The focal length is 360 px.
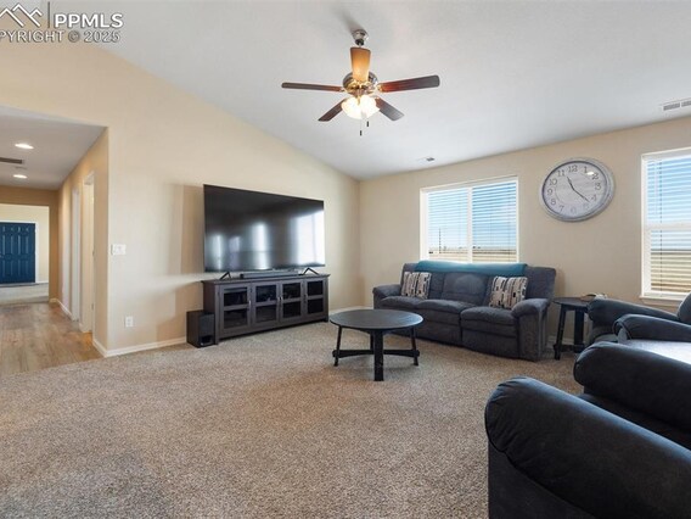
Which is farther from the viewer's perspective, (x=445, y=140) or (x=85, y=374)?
(x=445, y=140)

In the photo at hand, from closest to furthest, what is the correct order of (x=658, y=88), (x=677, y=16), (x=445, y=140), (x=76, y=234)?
(x=677, y=16)
(x=658, y=88)
(x=445, y=140)
(x=76, y=234)

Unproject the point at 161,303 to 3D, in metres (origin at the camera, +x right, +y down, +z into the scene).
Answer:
(-2.17, 0.52, 4.34)

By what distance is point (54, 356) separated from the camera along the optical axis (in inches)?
158

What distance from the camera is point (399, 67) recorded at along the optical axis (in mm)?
3293

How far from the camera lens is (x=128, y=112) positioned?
4048 mm

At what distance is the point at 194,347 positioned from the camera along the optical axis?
167 inches

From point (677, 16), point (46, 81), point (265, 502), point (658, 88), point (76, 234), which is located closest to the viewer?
point (265, 502)

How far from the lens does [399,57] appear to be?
10.4 ft

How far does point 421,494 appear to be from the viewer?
1.67m

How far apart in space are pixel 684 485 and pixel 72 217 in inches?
290

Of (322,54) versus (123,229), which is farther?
(123,229)

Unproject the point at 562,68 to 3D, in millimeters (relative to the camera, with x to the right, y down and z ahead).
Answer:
(1826, -1597, 2934)

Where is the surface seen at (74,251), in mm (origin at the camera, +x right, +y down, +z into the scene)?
(-4284, -127, 5892)

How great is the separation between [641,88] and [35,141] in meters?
6.41

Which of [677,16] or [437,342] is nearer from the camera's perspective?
[677,16]

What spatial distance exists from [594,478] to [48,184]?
30.3ft

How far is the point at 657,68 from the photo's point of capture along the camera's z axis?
2.75 m

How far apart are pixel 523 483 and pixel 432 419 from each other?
148 cm

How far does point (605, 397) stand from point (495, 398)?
759 mm

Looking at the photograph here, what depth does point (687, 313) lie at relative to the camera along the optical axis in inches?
106

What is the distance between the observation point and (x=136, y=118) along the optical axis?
4.11m

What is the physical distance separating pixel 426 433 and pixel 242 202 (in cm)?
360
